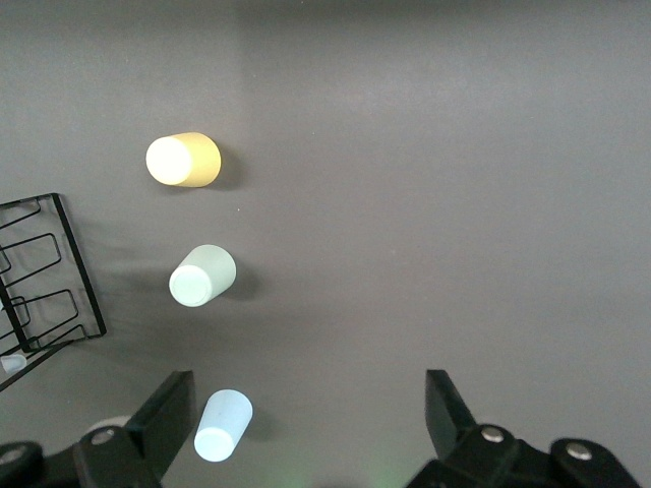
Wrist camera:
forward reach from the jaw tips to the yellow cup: 12.7 inches
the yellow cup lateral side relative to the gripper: left
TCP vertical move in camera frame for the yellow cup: up
